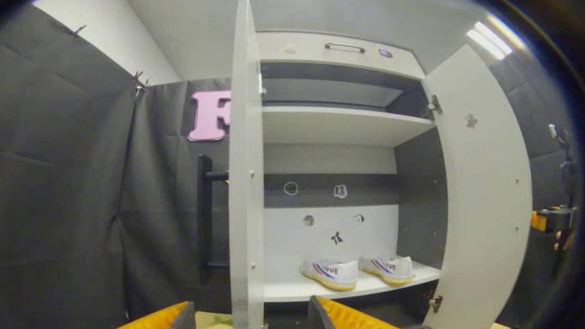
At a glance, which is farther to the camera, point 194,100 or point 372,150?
point 194,100

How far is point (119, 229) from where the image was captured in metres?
0.851

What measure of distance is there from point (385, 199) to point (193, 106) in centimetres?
119.4

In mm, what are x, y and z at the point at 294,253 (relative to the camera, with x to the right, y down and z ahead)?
(19, 379, 777)

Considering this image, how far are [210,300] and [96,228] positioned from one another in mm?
746

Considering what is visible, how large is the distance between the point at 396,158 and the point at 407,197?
19.0cm

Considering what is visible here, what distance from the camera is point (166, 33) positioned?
2.339 m

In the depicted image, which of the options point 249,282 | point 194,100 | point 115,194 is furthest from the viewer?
point 194,100

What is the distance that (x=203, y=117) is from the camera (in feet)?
4.013

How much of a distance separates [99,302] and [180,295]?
1.514 ft

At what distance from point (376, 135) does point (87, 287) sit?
1.388m

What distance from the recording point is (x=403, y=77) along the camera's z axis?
23.23 inches

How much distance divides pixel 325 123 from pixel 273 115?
0.158 meters

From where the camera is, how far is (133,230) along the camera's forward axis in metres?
0.878

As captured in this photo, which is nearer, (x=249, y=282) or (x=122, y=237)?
(x=249, y=282)

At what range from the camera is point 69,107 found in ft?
1.901

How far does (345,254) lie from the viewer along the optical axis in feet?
2.582

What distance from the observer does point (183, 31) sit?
7.835ft

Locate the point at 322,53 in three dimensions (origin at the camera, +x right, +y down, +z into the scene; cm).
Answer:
(10.6, -37.0, 57.3)

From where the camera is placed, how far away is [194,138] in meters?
1.165

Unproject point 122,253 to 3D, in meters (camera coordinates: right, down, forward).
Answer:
(-0.890, 0.521, 0.819)

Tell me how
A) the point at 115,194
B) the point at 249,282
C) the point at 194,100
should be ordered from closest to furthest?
the point at 249,282 → the point at 115,194 → the point at 194,100
